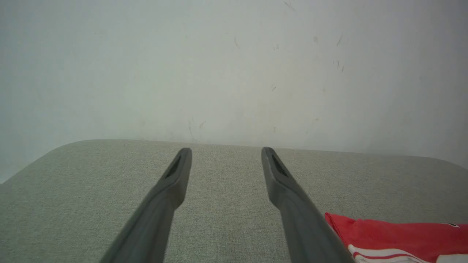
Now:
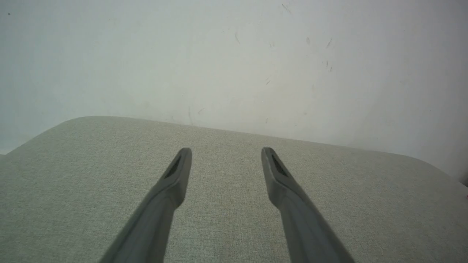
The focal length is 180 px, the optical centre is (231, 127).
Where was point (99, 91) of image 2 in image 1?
[91, 107]
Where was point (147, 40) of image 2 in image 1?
[139, 50]
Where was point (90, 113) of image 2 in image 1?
[83, 131]
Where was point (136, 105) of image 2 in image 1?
[132, 120]
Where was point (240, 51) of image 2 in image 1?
[241, 56]
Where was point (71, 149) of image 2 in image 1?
[54, 182]
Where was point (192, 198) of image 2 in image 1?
[195, 244]
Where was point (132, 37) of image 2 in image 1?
[123, 48]
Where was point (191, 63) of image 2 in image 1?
[188, 72]
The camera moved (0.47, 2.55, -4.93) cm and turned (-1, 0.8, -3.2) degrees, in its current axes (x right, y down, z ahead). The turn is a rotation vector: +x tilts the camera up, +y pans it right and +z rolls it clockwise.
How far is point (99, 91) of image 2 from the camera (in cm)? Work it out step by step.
Match in image 1: (91, 107)
Lens distortion: small
Without the rotation = (91, 107) rotated by (1, -0.8, 3.2) degrees = (88, 96)
Shift in x = 88 − 99 = -11 px
Pixels from centre = 88 − 231 = -143 px
Depth = (focal length × move right − pixels from centre × move ahead) ÷ shift = (180 × 0.47 − (-143) × (-4.93)) ÷ (-11) = (84.6 − 704.99) ÷ (-11) = -620.39 ÷ (-11) = 56.4 cm
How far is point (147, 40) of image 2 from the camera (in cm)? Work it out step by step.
Match in image 1: (139, 50)
Lens distortion: small
Without the rotation = (139, 50) rotated by (1, -0.8, 3.2) degrees = (140, 41)
Shift in x = 140 − 147 = -7 px, too small to triangulate
Depth ≈ 49.8 cm
